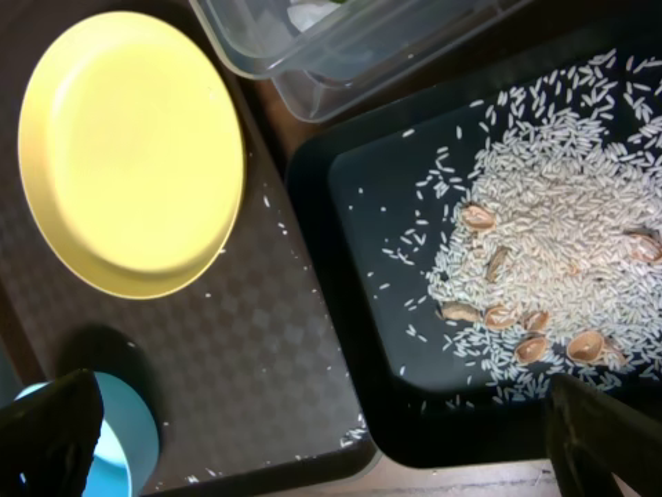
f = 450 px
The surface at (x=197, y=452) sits 13.3 inches from the camera.
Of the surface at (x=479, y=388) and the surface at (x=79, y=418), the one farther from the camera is the surface at (x=479, y=388).
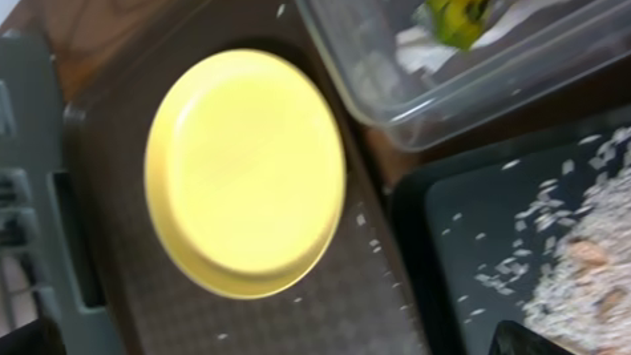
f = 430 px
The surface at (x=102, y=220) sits 16.5 inches from the camera.
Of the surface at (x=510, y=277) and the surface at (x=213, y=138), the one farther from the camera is the surface at (x=213, y=138).
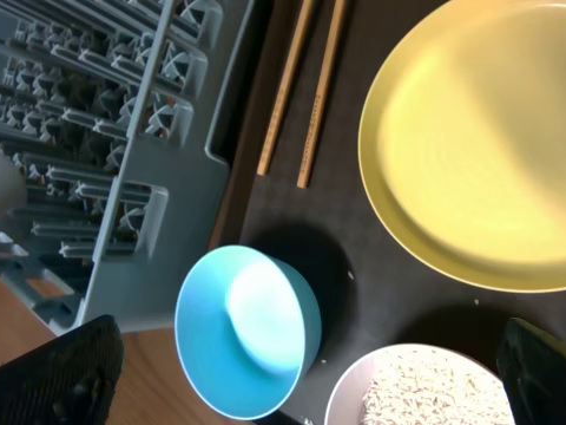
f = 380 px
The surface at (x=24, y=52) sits 22.1 inches from the camera.
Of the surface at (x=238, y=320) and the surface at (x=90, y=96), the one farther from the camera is the surface at (x=90, y=96).
